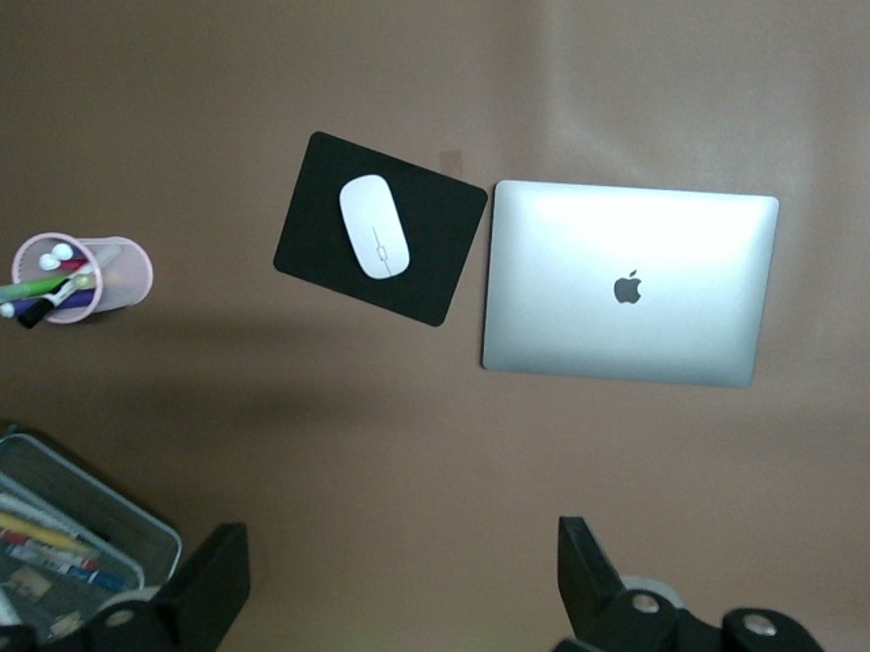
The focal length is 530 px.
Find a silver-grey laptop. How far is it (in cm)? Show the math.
Position in the image: (632, 284)
Edges: (489, 274), (764, 292)
Size in the image = sqrt((764 - 489)**2 + (292 - 274)**2) = 276 px
Actual size ~ 30.1 cm
Distance = focal length * actual size / size in the image = 530 * 30.1 / 276 = 57.8 cm
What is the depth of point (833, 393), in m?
0.590
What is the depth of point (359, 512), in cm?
64.6
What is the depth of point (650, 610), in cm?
10.1
